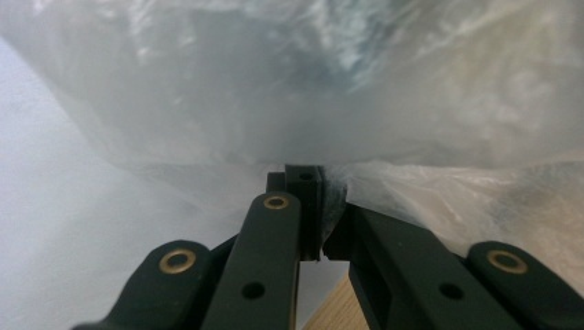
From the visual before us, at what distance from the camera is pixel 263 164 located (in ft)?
0.328

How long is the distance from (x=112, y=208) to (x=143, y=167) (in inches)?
0.80

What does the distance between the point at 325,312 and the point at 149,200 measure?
0.076m

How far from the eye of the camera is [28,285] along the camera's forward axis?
0.091 m

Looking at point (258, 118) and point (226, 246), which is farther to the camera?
point (258, 118)

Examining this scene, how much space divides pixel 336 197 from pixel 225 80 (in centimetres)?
5.5

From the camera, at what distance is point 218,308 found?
0.047 metres

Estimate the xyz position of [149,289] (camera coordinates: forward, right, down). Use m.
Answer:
(0.053, -0.025, 0.022)

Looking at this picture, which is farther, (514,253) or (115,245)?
(115,245)

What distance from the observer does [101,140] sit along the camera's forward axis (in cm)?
9.8

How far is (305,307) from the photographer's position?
0.102m

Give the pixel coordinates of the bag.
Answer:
(331, 103)

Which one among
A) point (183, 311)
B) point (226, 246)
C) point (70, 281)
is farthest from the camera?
point (70, 281)

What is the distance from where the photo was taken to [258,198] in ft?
0.255

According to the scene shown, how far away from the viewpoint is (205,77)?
10.1cm

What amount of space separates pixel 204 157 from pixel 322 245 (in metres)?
0.049

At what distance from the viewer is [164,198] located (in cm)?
10.6

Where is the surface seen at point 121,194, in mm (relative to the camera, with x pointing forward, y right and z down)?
(104, -60, 10)
